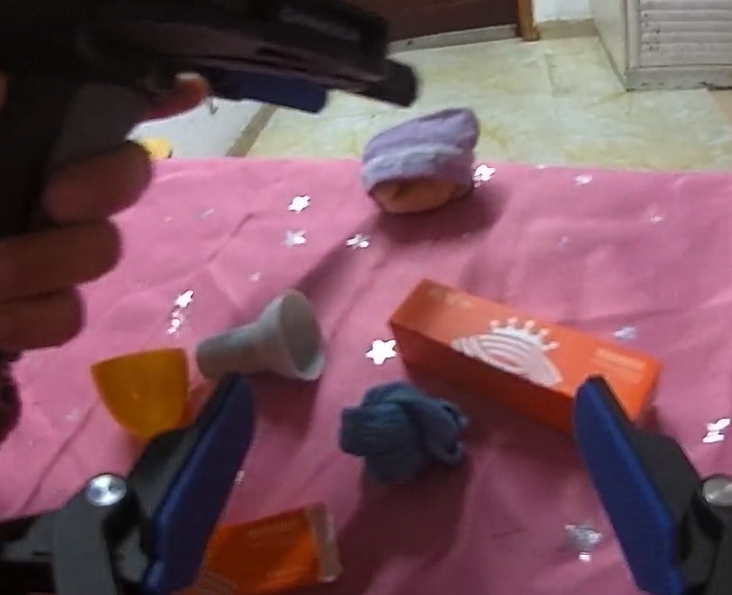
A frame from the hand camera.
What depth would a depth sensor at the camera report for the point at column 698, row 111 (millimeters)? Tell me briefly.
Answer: 1464 millimeters.
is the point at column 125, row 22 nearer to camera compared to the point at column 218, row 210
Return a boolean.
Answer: true
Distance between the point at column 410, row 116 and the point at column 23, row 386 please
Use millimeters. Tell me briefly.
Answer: Estimated: 1817 millimeters.
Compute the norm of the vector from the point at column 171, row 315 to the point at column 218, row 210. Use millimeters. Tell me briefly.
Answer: It's about 80 millimeters.
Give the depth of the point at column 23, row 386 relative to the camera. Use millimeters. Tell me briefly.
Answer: About 249 millimeters.
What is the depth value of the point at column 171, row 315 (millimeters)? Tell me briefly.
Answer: It's about 255 millimeters away.
